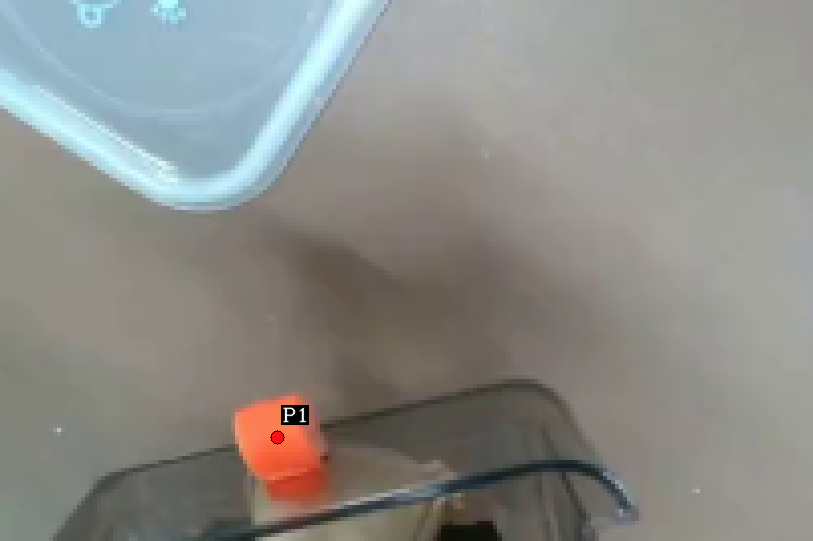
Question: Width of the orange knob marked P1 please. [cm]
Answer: 1.7cm

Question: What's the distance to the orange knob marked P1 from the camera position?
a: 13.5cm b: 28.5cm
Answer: a

